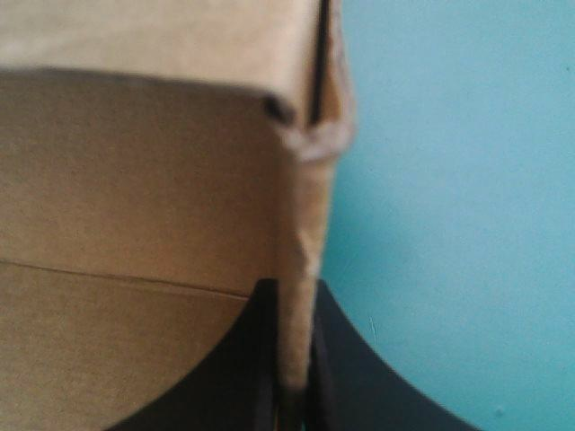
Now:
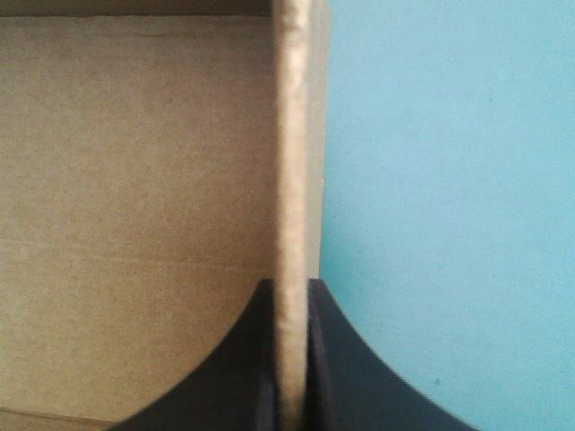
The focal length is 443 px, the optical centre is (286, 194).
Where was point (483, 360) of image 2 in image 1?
[538, 384]
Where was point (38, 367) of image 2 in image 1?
out of view
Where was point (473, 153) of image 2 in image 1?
[533, 141]
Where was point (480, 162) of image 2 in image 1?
[541, 153]
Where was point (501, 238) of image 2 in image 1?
[565, 244]
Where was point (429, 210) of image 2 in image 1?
[476, 211]
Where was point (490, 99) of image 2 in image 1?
[556, 73]
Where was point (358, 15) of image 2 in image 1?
out of view
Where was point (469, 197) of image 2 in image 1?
[526, 194]
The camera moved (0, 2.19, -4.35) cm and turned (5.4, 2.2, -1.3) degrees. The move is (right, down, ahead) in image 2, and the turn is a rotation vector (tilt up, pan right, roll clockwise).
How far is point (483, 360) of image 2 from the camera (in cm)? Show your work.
In image 1: (538, 384)
Lens distortion: small
Corrected for the turn = (538, 384) rotated by (-5.4, -2.2, 1.3) degrees = (522, 437)
Shift in y = 437 - 360 = 77 px
Pixels from centre = 437 - 194 = 243 px
Depth = (focal length · move down - pixels from centre · move ahead) / shift = (443 · 2.19 - 243 · (-4.35)) / 77 = (970.17 - (-1057.05)) / 77 = 2027.22 / 77 = 26.3 cm
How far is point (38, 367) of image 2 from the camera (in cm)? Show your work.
In image 1: out of view, so can't triangulate
Depth ≈ 17.9 cm
